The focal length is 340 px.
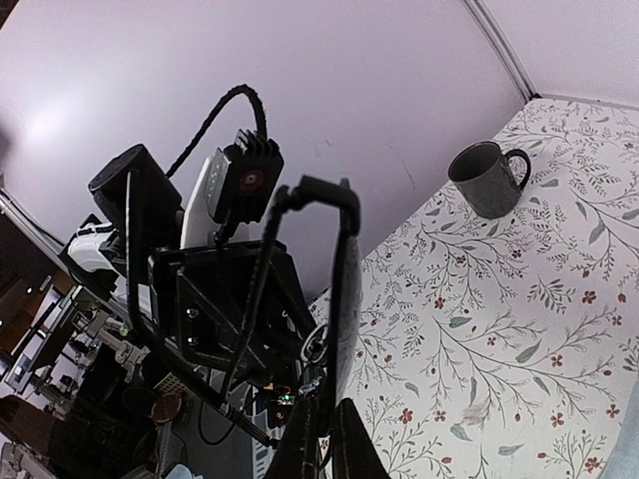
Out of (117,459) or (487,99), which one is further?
(117,459)

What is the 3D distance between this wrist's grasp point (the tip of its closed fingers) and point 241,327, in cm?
8.9

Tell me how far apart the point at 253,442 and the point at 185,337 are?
1.366 ft

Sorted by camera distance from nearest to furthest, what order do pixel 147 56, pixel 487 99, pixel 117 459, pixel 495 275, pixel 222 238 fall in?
pixel 222 238 < pixel 495 275 < pixel 147 56 < pixel 487 99 < pixel 117 459

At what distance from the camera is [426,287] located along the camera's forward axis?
0.487 meters

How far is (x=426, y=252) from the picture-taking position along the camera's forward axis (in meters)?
0.542

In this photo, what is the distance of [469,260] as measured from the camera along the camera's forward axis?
0.458 meters

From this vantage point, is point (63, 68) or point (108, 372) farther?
point (108, 372)

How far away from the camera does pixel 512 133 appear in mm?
574

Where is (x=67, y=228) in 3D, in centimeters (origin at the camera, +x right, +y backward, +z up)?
(-55.8, -60.7, 2.1)

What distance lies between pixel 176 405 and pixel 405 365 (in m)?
0.596

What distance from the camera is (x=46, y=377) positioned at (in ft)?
7.634

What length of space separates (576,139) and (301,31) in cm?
51.4

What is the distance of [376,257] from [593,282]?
39.8cm

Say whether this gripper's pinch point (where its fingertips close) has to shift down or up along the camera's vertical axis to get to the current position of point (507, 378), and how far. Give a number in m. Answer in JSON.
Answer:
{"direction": "down", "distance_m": 0.096}

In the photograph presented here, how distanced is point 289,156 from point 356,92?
0.180 m

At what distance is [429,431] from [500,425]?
8.3 cm

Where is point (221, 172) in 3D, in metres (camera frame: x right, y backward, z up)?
(-0.055, -0.178, 0.036)

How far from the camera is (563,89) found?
522 millimetres

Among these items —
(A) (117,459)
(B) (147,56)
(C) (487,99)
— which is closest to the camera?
(B) (147,56)

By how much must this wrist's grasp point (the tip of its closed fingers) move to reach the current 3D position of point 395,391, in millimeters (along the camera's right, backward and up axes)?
(93, -301, -143)

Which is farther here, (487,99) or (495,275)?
(487,99)

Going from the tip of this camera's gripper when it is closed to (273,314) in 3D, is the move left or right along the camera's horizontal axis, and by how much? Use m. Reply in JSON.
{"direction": "left", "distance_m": 0.032}

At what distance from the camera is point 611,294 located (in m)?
0.262

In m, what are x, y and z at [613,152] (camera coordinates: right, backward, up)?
(0.425, -0.357, 0.124)

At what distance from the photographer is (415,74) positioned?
607 millimetres

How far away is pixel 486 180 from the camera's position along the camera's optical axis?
0.426 m
